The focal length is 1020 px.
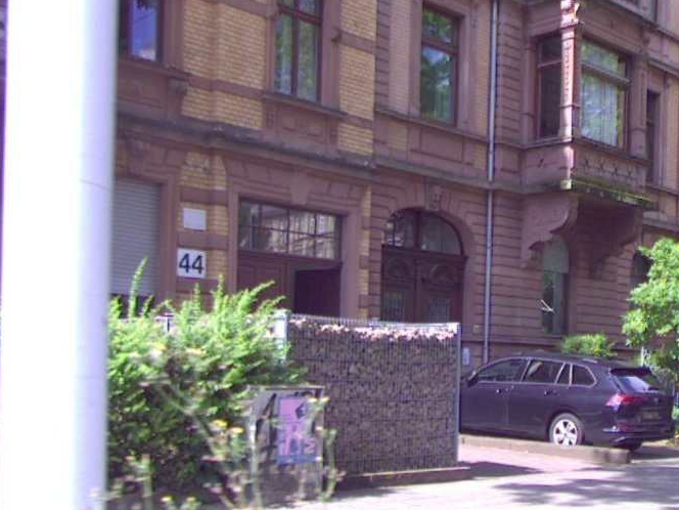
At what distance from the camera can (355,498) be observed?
31.3ft

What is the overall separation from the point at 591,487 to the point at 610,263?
500 inches

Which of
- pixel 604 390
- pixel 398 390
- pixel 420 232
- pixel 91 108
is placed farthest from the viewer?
pixel 420 232

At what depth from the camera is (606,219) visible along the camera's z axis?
2203 cm

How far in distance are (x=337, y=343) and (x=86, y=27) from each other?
26.9 ft

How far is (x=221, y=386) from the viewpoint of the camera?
9.06m

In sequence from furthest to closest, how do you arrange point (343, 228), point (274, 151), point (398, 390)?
point (343, 228) → point (274, 151) → point (398, 390)

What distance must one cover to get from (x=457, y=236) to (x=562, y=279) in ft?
10.7

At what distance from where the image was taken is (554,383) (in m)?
15.0

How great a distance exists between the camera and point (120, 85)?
7.96 feet

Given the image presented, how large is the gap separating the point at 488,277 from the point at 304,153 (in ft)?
16.8

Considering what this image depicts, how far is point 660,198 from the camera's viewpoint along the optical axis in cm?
2454

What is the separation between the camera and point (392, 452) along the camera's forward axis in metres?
10.8

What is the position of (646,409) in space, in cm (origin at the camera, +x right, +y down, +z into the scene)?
(447, 213, 1424)

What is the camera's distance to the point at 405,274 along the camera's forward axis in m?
19.3

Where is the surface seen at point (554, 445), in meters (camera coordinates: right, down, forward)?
(3.18, 2.68, 14.52)

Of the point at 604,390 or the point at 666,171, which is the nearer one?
the point at 604,390

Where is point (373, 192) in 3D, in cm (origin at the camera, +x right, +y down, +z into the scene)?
(65, -106, 1844)

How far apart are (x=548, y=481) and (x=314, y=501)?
3.12m

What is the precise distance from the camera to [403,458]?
35.8 feet

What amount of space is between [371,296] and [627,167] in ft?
22.1

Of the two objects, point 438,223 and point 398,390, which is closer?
point 398,390

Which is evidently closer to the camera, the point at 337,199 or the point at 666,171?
the point at 337,199
